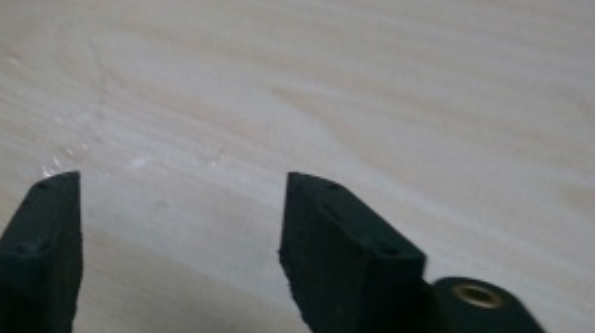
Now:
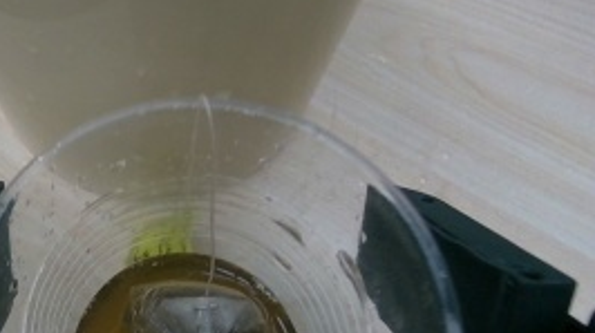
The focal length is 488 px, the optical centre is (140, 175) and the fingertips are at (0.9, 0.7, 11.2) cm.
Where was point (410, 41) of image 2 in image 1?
[47, 33]
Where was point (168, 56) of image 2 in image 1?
out of view
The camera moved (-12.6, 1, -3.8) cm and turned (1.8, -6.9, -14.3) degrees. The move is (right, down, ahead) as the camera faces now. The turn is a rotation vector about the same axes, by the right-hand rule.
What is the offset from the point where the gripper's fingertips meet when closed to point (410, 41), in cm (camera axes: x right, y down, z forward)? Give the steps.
In image 1: (47, 33)
Lens distortion: small
Corrected for the turn = (47, 33) rotated by (-1.8, 6.9, 14.3) degrees = (142, 40)
Disparity in x = 142 − 410 = -268 px
Pixels from centre = 142 − 140 = 2 px
Depth = (focal length × move right − pixels from centre × move ahead) / disparity = (488 × (-12.6) − 2 × (-3.8)) / (-268) = (-6148.8 − (-7.6)) / (-268) = -6141.2 / (-268) = 22.9 cm
Right of the camera ≈ 12.8 cm
Down from the camera ≈ -6.4 cm
From the fingertips = (right, down, depth) − fingertips = (12.8, -6.4, 22.9) − (0.9, 0.7, 11.2) = (11.9, -7.1, 11.7) cm
Between the fingers? no
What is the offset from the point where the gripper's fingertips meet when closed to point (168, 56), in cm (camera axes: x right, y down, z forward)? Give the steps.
In image 1: out of view, so can't triangulate
Depth ≈ 12.3 cm
Right of the camera = (x − centre x) × depth / focal length = (168 − 140) × 12.3 / 488 = 0.7 cm
Down from the camera = (y − centre y) × depth / focal length = (56 − 175) × 12.3 / 488 = -3.0 cm
From the fingertips = (right, down, depth) − fingertips = (0.7, -3.0, 12.3) − (0.9, 0.7, 11.2) = (-0.2, -3.7, 1.1) cm
Between the fingers? no
